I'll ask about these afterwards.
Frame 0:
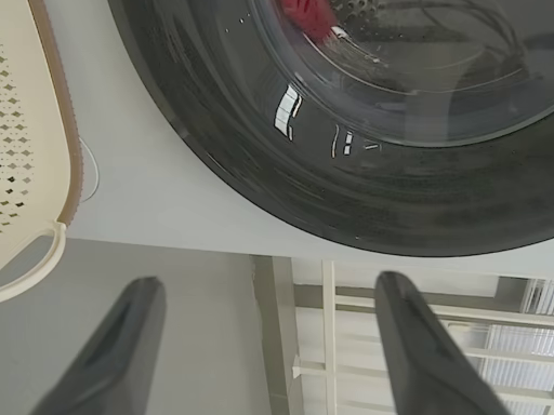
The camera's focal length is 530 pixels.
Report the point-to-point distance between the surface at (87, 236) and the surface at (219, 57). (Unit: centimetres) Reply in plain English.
The 3D distance between the surface at (87, 236) and the surface at (219, 57) comes to 28.7 cm.

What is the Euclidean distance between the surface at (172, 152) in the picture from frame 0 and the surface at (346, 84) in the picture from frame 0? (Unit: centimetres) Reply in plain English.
The 3D distance between the surface at (172, 152) in the picture from frame 0 and the surface at (346, 84) in the picture from frame 0 comes to 17.3 cm.

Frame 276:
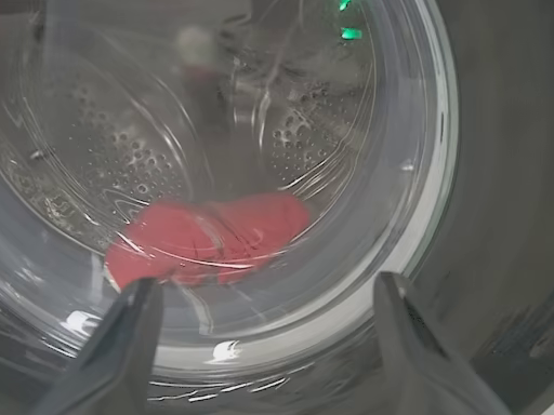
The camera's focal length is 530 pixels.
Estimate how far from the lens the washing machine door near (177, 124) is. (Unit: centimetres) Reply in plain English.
The distance from the camera to the washing machine door near (177, 124) is 36.3 cm.

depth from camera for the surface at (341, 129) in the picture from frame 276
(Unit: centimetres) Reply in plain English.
The camera sees the surface at (341, 129) in the picture from frame 276 at a depth of 35.1 cm.

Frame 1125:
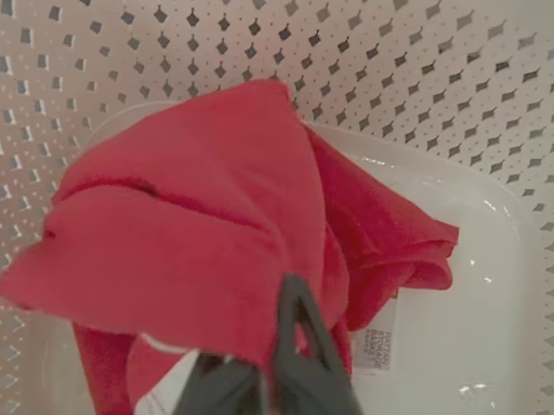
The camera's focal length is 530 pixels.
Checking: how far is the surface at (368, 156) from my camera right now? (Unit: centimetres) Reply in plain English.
From where the picture was taken, the surface at (368, 156) is about 27.0 cm away.

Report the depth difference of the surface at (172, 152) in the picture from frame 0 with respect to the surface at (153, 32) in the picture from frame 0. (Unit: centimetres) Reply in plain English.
The additional distance from the camera to the surface at (172, 152) in the picture from frame 0, beyond the surface at (153, 32) in the picture from frame 0, is 11.3 cm.

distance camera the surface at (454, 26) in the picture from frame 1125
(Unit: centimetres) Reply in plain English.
The surface at (454, 26) in the picture from frame 1125 sits 18.7 cm from the camera.

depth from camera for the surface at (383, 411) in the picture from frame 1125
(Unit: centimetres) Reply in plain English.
Judging by eye, the surface at (383, 411) in the picture from frame 1125 is 24.6 cm from the camera.

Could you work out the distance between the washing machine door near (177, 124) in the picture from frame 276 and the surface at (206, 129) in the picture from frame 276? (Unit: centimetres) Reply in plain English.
Measured point to point, the washing machine door near (177, 124) in the picture from frame 276 and the surface at (206, 129) in the picture from frame 276 are 2.0 cm apart.

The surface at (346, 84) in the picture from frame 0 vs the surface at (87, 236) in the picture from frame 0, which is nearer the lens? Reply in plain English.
Comparing the surface at (346, 84) in the picture from frame 0 with the surface at (87, 236) in the picture from frame 0, the nearer to the camera is the surface at (346, 84) in the picture from frame 0.

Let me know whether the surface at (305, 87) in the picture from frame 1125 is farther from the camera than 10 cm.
yep

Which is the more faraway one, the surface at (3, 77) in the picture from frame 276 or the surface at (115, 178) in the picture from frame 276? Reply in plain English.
Looking at the surface at (3, 77) in the picture from frame 276 and the surface at (115, 178) in the picture from frame 276, the one further back is the surface at (115, 178) in the picture from frame 276.

